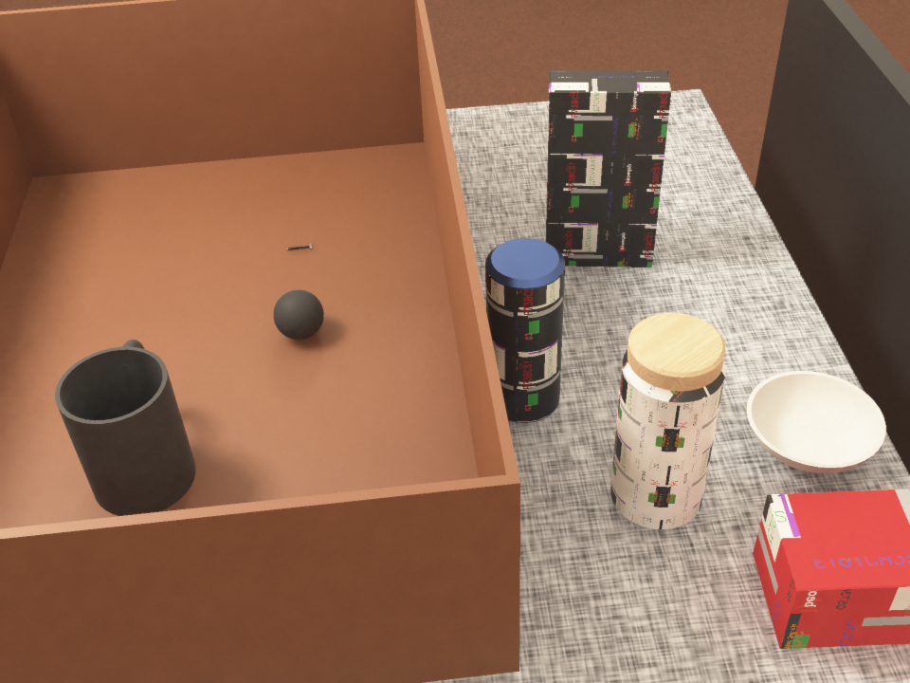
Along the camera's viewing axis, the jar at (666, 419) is 62.0 cm out.
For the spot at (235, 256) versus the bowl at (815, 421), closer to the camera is the bowl at (815, 421).
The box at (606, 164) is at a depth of 83.5 cm.
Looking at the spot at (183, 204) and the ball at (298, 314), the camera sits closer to the ball at (298, 314).
